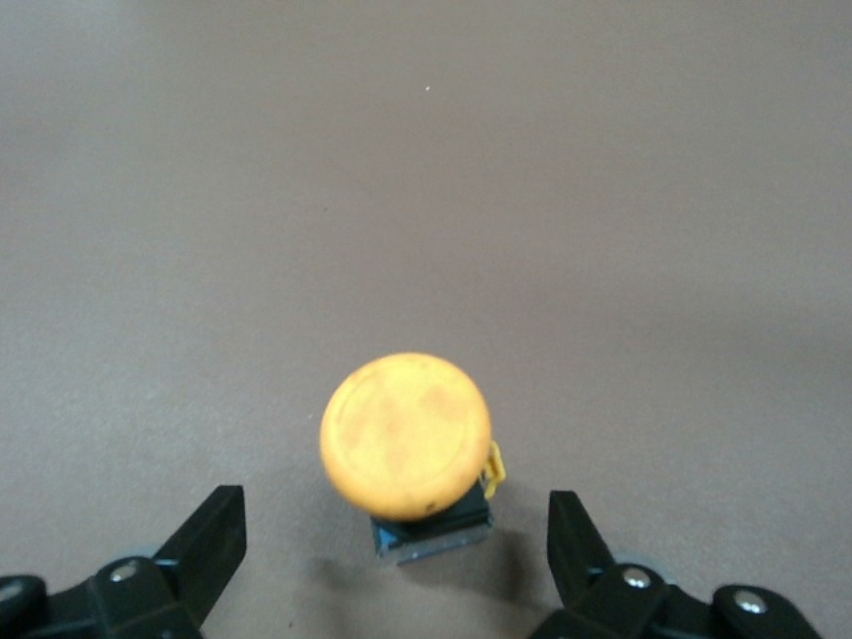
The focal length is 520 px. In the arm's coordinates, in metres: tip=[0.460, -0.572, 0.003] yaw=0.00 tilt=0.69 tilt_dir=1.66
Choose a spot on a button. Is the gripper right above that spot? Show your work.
Button: at (408, 438)
Where the gripper would land: (397, 520)
Error right in the image ≈ 0.012 m
Error up in the image ≈ 0.000 m
Image right, in the arm's axes = (cos(yaw), sin(yaw)) = (cos(0.00), sin(0.00)) = (1.000, 0.000)
Image up, in the arm's axes = (-sin(yaw), cos(yaw)) = (0.000, 1.000)
Move = error right · image right + error up · image up = 0.012 · (1.000, 0.000) + 0.000 · (0.000, 1.000) = (0.012, 0.000) m
Target = tip + move = (0.460, -0.572) + (0.012, 0.000) = (0.472, -0.572) m
Distance to move = √(0.012² + 0.000²) = 0.012 m
Lined up (within 0.02 m)? 0.012 < 0.02, so yes
